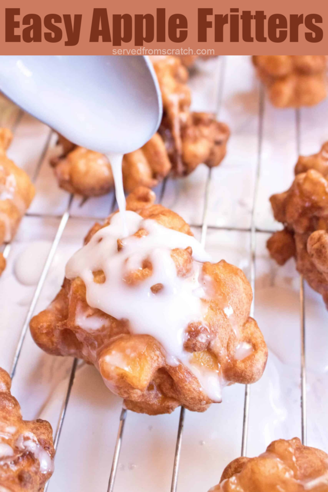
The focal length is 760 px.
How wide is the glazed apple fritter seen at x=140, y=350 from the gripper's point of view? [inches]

3.1 inches

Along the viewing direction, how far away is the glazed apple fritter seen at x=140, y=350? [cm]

26.4 centimeters

